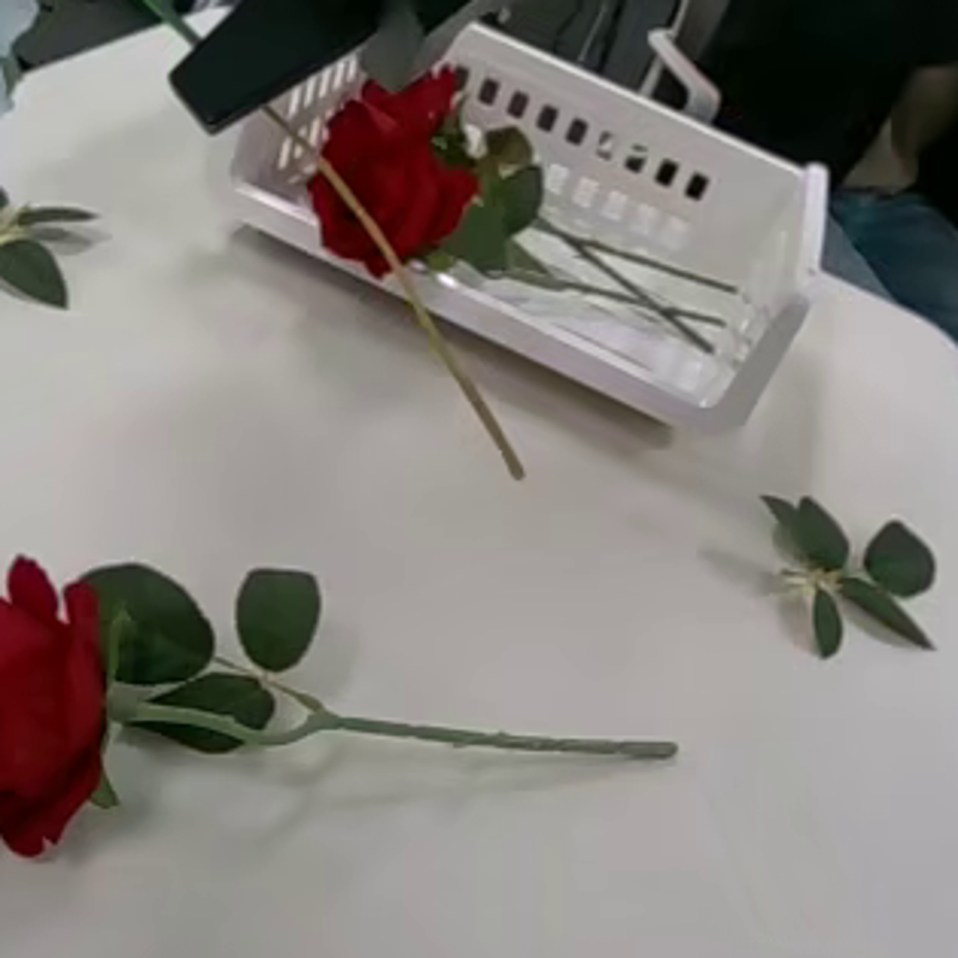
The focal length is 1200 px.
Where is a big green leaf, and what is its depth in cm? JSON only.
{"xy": [278, 618], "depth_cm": 45.5}
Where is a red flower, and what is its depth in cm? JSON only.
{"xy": [10, 713], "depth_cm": 36.8}
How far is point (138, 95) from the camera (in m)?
0.883
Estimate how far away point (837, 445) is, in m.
0.795
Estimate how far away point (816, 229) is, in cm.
78.0
